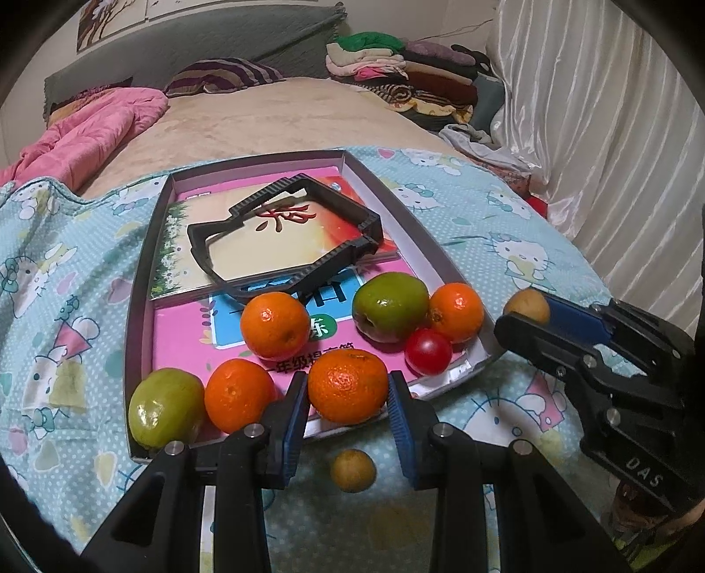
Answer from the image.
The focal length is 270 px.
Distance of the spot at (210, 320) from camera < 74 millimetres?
nope
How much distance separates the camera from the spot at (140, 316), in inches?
5.5 inches
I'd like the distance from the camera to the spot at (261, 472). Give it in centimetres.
6.4 centimetres
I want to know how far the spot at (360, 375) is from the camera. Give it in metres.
0.106 metres
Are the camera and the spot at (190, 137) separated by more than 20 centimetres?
yep
